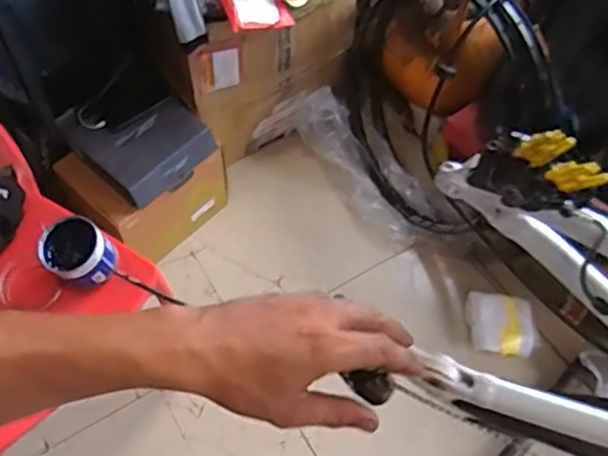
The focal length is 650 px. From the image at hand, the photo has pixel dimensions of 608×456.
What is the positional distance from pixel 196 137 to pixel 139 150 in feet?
0.42

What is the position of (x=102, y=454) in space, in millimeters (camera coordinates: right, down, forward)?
(-429, 479, 1360)

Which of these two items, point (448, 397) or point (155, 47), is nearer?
point (448, 397)

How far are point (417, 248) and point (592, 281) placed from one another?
105.1cm

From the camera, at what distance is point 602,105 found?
1.50m

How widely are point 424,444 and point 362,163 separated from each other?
2.402ft

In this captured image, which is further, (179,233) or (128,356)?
(179,233)

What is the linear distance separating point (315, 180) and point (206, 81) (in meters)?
0.45

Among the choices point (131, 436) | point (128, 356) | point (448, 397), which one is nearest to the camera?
point (128, 356)

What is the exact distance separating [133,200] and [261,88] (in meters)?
0.41

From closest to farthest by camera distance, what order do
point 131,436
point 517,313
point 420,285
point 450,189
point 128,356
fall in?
1. point 128,356
2. point 450,189
3. point 131,436
4. point 517,313
5. point 420,285

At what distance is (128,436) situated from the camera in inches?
53.77

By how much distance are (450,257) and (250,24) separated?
737 mm

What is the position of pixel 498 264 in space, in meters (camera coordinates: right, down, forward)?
(0.459, 0.087, 1.589)

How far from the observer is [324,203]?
174.5 cm

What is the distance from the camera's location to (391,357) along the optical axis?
1.426 feet

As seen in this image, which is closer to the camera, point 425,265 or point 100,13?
point 100,13

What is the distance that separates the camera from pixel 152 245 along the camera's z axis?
151.1cm

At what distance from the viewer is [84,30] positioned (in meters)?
1.49

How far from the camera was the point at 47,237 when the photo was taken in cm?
105.6

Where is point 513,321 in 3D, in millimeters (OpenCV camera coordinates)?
(463, 207, 1490)

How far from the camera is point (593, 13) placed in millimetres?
1457

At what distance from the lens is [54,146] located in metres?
1.44
